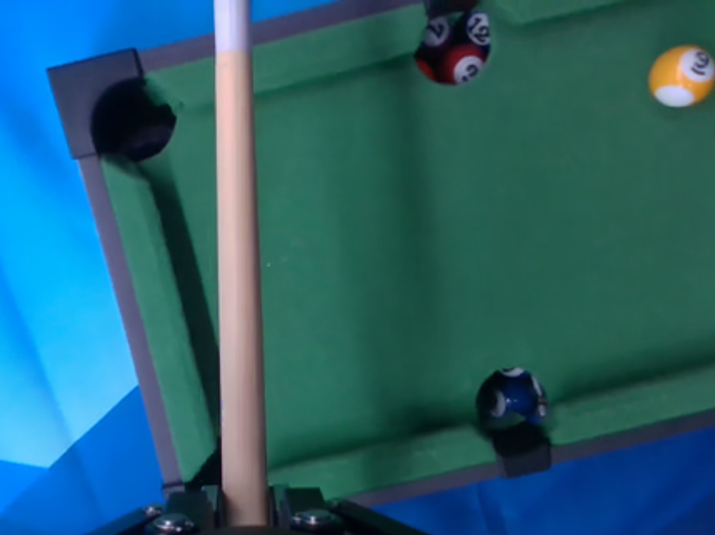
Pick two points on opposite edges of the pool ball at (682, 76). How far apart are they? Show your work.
Actual span ≈ 2.6 cm
Endpoints: (677, 47), (688, 106)
Span in the image = √((688 - 677)² + (106 - 47)²) = 60 px
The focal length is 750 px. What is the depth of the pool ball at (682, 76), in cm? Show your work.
Depth = focal length · actual span / span in the image = 750 · 2.6 / 60 = 32.5 cm
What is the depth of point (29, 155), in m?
0.39
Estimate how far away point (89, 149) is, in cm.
32.1
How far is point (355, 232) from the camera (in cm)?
35.5
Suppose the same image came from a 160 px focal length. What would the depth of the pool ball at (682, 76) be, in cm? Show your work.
Depth = focal length · actual span / span in the image = 160 · 2.6 / 60 = 6.9 cm
